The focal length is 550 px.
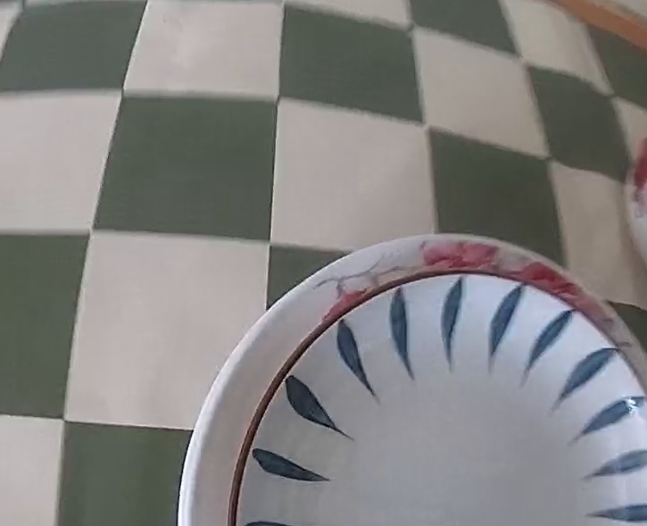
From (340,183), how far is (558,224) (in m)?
0.12

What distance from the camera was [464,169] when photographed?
0.905ft

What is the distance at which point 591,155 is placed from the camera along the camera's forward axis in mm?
308

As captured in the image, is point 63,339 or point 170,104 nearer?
point 63,339

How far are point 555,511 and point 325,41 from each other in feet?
0.85

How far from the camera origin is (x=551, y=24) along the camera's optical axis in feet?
1.18

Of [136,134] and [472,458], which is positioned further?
[136,134]

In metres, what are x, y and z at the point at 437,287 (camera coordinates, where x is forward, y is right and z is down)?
(0.200, 0.042, 0.008)

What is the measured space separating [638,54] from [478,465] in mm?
381

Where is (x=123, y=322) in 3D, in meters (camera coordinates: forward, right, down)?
(0.208, -0.079, 0.022)

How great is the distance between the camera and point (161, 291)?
21.7 cm

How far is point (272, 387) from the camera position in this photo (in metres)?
0.17

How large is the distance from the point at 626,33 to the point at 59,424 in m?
0.49

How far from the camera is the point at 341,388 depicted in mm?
186

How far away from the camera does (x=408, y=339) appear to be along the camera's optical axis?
19.9 centimetres

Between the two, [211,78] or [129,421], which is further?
[211,78]

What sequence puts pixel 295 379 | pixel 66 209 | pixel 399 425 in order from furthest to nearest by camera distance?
pixel 66 209, pixel 399 425, pixel 295 379

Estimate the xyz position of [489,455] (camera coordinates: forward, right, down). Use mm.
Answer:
(201, 67, 72)

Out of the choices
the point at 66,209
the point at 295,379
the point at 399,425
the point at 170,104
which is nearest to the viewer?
the point at 295,379

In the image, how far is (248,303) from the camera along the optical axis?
222mm

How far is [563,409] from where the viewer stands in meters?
0.21

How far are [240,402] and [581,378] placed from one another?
0.458 feet

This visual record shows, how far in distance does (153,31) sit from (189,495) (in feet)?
0.79
